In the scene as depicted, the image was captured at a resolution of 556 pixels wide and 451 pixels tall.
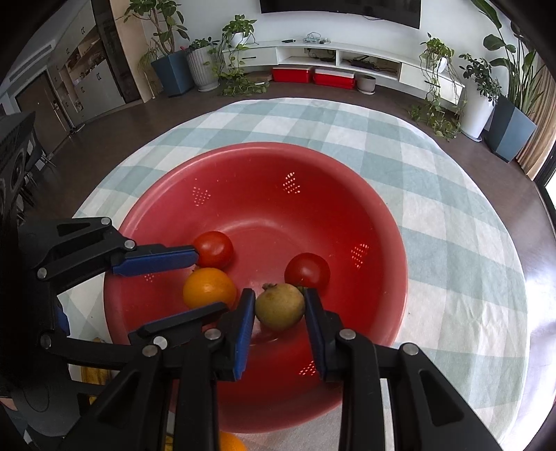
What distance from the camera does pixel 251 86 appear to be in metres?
1.469

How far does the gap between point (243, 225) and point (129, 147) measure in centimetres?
184.2

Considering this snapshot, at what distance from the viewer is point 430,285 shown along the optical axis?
148mm

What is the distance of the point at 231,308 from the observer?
0.467 feet

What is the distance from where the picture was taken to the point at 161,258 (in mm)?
118

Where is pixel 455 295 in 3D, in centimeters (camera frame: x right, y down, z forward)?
(15.9, 4.9, 13.8)

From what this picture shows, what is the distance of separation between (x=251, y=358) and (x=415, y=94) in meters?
2.245

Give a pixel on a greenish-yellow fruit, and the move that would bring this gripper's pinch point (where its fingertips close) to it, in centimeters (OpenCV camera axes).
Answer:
(279, 306), offset (-0.1, -0.3, -2.5)

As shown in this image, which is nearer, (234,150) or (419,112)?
(234,150)

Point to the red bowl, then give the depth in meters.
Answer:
[257,162], 0.168 meters

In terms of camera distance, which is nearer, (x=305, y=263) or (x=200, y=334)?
(x=200, y=334)

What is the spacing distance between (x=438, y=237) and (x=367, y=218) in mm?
111

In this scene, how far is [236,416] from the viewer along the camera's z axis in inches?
2.82

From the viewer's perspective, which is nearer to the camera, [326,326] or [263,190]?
[326,326]

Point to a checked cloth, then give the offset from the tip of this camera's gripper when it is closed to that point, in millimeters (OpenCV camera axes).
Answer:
(451, 243), offset (175, -35, 35)

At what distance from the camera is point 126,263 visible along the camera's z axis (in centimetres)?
10.1

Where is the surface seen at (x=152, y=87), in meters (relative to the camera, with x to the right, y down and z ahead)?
(-1.658, -2.019, 1.883)

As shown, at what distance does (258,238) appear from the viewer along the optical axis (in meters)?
0.184

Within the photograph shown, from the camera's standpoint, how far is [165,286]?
5.83 inches

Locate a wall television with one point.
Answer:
(341, 8)

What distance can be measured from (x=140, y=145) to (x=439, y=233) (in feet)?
6.149
